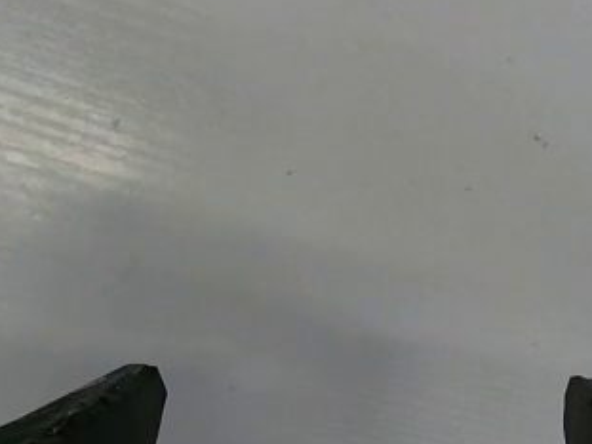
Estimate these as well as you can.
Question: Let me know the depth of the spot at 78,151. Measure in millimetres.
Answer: The depth is 227 millimetres.

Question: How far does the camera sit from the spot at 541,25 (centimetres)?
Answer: Maybe 26.6 centimetres.

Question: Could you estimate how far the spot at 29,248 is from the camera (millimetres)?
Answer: About 223 millimetres.

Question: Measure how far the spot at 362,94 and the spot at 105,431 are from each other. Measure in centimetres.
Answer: That's roughly 15.5 centimetres.

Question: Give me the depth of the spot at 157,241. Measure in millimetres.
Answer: It's roughly 232 millimetres from the lens.

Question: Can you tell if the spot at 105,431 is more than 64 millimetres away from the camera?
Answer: yes

